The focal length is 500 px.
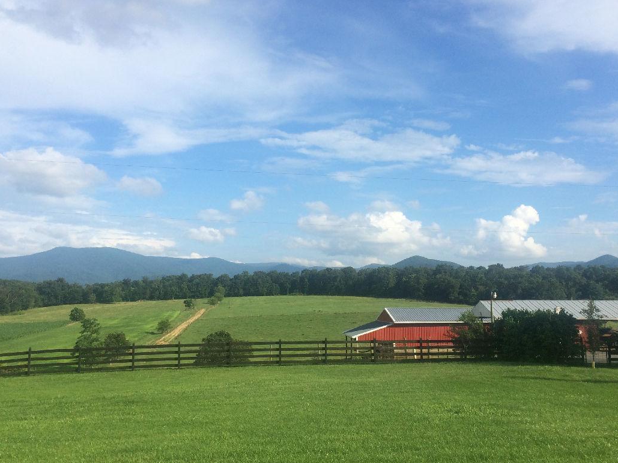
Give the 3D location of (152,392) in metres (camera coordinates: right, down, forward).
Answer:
(-4.52, 4.70, 14.79)

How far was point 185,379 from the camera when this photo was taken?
18.6 m

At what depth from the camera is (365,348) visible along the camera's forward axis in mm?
24519

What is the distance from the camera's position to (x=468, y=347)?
25095 mm

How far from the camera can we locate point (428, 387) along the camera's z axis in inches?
569

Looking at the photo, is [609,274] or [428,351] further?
[609,274]

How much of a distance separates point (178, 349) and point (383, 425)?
15404 millimetres

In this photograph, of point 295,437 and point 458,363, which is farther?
point 458,363

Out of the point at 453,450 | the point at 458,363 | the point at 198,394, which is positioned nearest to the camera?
the point at 453,450

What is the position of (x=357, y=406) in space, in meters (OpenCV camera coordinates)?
(1.10, 3.98, 11.25)

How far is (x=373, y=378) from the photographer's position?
17737mm

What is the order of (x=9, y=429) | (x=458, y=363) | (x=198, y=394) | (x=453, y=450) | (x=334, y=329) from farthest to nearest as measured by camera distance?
(x=334, y=329), (x=458, y=363), (x=198, y=394), (x=9, y=429), (x=453, y=450)

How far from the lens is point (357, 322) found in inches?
2692

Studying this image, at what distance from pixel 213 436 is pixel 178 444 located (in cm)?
69

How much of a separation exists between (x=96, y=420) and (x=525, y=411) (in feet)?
29.8

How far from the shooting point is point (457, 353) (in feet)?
81.9

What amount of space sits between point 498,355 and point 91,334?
3457 centimetres

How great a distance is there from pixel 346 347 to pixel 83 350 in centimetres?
1177

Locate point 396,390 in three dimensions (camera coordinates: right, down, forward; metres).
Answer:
(2.45, 4.45, 13.80)

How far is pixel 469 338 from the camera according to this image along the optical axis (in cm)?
2555

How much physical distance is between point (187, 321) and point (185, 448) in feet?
237

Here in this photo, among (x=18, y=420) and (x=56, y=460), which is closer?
(x=56, y=460)

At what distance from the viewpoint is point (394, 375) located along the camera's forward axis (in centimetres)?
1823
